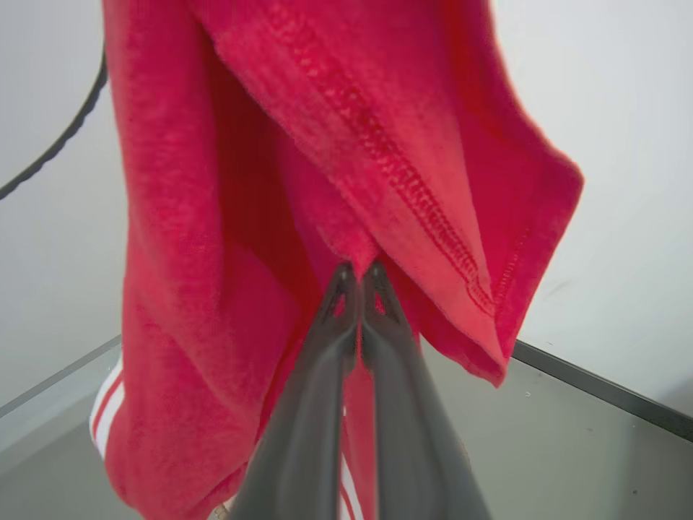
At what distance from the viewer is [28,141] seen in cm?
46.4

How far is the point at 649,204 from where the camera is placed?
0.412 meters

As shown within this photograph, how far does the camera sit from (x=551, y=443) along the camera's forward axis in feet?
1.619

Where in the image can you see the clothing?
(240, 180)

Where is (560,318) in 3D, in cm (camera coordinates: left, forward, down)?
(-31.9, 53.6, 8.7)

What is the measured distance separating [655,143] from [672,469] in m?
0.416

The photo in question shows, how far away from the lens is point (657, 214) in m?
0.411

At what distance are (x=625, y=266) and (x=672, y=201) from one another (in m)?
0.096

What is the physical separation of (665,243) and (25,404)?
3.082 feet

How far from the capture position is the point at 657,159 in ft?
1.272

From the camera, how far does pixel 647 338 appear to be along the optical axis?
0.480 m

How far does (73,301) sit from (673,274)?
2.800 ft

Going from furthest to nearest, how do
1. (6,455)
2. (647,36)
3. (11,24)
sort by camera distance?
(6,455), (11,24), (647,36)

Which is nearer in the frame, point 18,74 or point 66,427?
point 18,74

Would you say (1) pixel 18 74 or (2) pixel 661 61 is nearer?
(2) pixel 661 61

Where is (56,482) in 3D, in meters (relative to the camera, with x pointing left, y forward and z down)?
(0.410, 0.481, 0.315)

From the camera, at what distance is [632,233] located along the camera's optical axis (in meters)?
0.436

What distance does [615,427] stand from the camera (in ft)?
1.685
